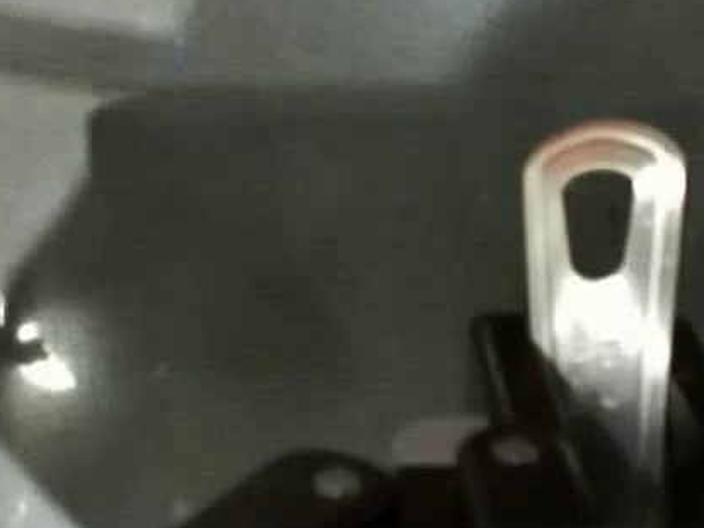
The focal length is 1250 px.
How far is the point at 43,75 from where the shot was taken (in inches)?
6.90

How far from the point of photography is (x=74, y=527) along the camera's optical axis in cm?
18.5

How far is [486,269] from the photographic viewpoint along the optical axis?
180 millimetres

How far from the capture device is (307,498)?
0.116 metres

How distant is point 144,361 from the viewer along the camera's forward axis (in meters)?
0.182

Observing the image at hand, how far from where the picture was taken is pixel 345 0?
0.571ft

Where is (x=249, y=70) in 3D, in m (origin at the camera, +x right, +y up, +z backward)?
(-0.014, 0.027, -0.175)

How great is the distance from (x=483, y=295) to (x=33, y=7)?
0.075 m

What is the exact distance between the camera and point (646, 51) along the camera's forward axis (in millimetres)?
175

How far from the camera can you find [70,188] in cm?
17.8

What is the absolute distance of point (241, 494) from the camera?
0.118 m

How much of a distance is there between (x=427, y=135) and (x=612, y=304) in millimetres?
37

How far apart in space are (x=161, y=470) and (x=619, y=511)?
0.221 ft

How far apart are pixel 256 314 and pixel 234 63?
0.117 ft

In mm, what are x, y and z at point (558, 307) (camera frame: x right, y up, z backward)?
(26, -6, -160)

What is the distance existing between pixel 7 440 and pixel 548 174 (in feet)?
0.285

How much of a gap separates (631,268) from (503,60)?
0.116ft

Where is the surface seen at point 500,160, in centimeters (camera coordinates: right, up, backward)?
(2.1, 1.5, -17.7)
